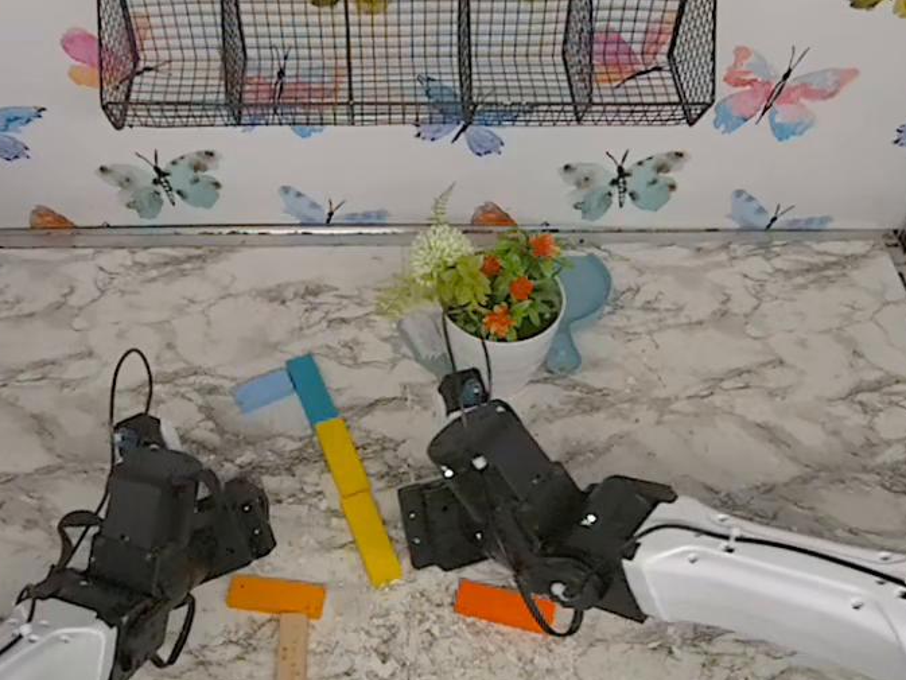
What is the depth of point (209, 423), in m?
1.07
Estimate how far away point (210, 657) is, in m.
0.91
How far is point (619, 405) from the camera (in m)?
1.09
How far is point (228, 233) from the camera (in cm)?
128.4
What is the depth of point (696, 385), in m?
1.10
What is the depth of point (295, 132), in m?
1.17
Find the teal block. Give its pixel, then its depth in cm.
(304, 370), 111.1 cm
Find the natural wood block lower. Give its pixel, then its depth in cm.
(291, 626), 91.6 cm
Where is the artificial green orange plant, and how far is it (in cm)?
(502, 288), 98.3 cm
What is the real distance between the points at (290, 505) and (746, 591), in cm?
54.4
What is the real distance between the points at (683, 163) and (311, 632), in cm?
69.4
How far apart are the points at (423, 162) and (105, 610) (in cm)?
69.6
